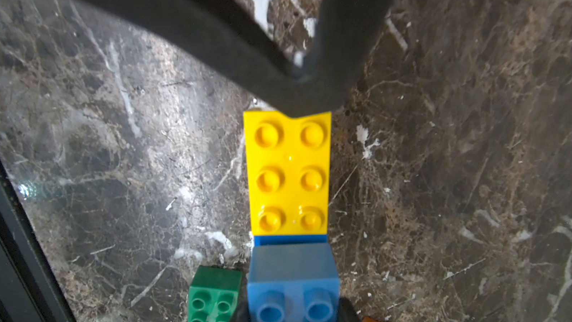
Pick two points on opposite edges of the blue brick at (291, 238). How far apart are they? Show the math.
Physical size ~ 3.1 cm
Edge pixels: (254, 241), (327, 237)
Size in pixels = sqrt((327 - 254)**2 + (241 - 237)**2) = 73 px
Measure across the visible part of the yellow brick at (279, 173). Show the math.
Physical size ~ 3.1 cm
Edge pixels: (247, 173), (329, 173)
Size in pixels = 329 - 247 = 82 px
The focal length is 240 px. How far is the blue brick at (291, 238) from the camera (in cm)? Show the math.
Depth = focal length * physical size / size in pixels = 240 * 3.1 / 73 = 10.2 cm
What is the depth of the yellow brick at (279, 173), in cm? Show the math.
Depth = focal length * physical size / size in pixels = 240 * 3.1 / 82 = 9.1 cm
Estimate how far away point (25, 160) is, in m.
0.144
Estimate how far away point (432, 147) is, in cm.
15.5
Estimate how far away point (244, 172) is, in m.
0.153
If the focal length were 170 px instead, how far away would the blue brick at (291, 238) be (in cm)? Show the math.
Depth = focal length * physical size / size in pixels = 170 * 3.1 / 73 = 7.2 cm
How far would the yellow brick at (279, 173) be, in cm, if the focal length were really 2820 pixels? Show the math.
Depth = focal length * physical size / size in pixels = 2820 * 3.1 / 82 = 106.6 cm
